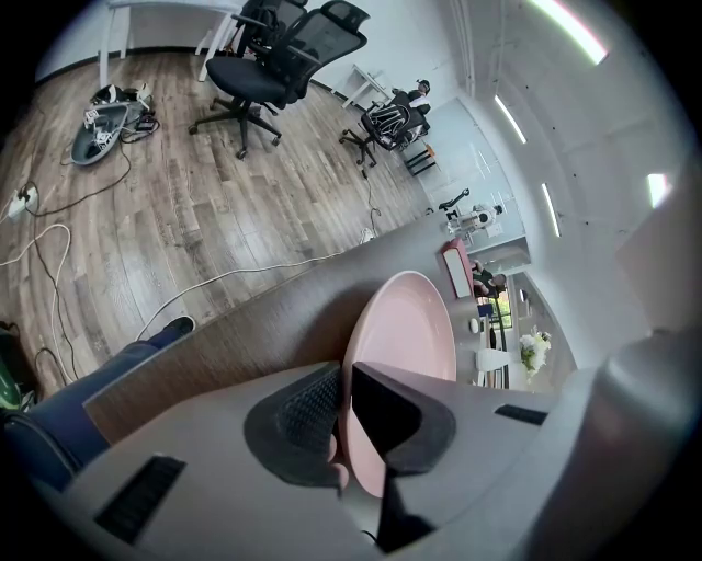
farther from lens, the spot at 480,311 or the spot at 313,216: The spot at 480,311
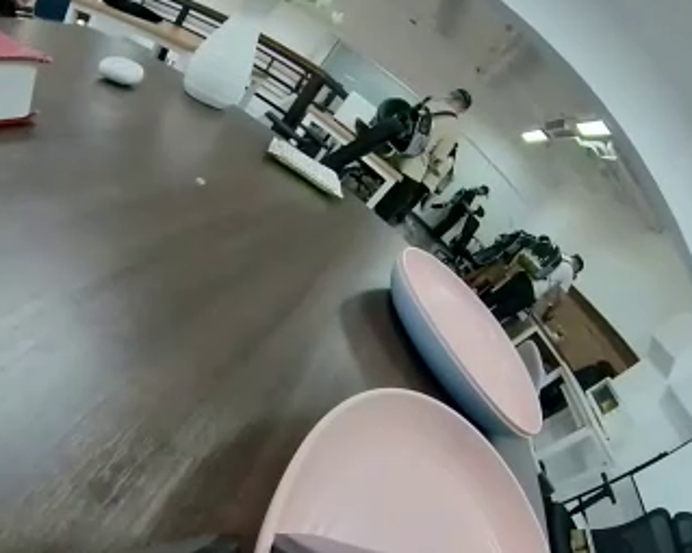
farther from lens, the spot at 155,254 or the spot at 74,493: The spot at 155,254
